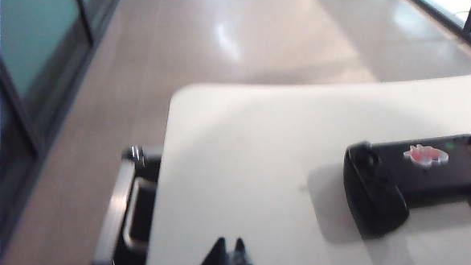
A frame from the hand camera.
Depth-wise, along the approach, the remote control at (431,174) lies in front of the fingers by 264 mm.
The left-right offset of the remote control at (431,174) with respect to the end effector is 197 mm right.
